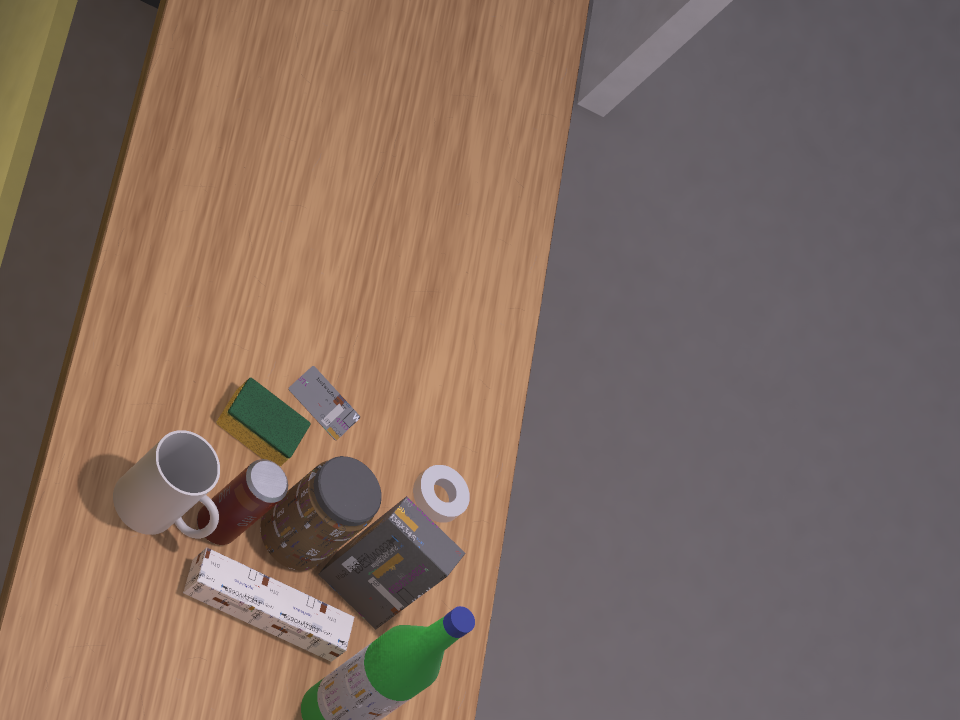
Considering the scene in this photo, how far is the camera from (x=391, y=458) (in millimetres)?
3599

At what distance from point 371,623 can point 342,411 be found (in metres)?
0.276

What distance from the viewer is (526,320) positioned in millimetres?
3810

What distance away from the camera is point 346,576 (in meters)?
3.443

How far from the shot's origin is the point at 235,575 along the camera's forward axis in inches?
132.34

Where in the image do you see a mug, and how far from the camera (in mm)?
(169, 485), 3276 mm

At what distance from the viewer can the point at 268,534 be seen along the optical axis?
3.429m

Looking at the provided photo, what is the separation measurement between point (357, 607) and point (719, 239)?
1.858m

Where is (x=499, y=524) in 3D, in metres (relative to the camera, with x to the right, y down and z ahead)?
(0.024, 0.202, 3.641)

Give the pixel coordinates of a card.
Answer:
(324, 403)

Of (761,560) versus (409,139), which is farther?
(761,560)

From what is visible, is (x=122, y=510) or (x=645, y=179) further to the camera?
(x=645, y=179)

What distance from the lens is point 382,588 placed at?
3422 mm

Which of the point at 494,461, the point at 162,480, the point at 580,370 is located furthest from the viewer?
the point at 580,370

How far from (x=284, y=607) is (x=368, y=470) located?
183 mm

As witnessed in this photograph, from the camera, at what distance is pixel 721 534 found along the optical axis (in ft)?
15.974

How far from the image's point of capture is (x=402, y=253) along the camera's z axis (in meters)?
3.751

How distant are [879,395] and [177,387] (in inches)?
79.65

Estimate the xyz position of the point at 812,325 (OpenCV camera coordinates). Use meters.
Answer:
(0.583, -0.060, 5.194)
